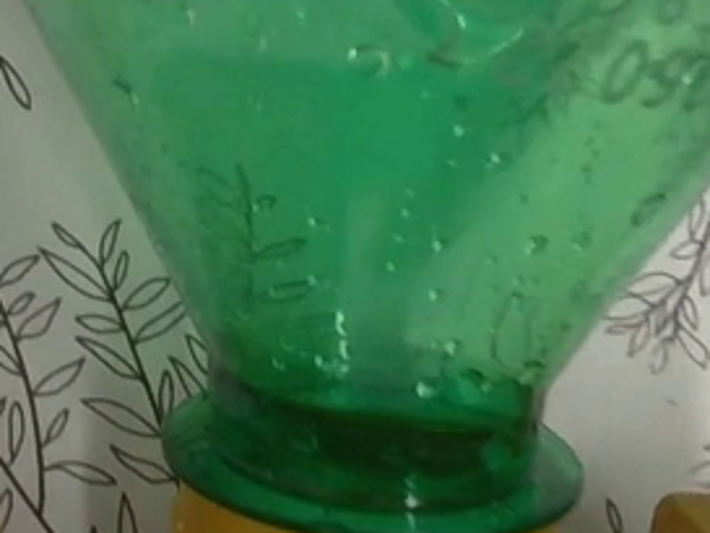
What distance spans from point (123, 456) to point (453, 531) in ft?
0.133

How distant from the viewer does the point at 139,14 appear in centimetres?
6.4

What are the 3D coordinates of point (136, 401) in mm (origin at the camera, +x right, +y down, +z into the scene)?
(-21, 13, 101)

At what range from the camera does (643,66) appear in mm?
64

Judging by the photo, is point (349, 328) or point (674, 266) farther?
point (674, 266)

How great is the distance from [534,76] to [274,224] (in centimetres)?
2.0

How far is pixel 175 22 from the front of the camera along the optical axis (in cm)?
6.3

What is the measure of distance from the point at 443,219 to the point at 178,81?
0.064ft

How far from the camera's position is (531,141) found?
0.065 metres

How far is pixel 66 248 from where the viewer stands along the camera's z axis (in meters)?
0.099

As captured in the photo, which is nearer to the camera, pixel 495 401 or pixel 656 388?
pixel 495 401

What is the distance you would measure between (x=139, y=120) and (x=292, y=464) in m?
0.026

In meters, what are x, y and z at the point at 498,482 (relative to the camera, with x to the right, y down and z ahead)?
(0.010, 0.015, 0.076)

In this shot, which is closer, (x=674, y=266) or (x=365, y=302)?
(x=365, y=302)

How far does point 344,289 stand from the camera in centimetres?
7.0

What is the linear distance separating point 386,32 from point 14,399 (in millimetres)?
59

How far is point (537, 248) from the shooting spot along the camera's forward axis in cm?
7.0

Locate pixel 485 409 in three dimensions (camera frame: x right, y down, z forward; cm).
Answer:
(0.9, 1.0, 7.5)

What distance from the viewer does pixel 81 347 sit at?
100 millimetres

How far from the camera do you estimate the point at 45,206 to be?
0.099m
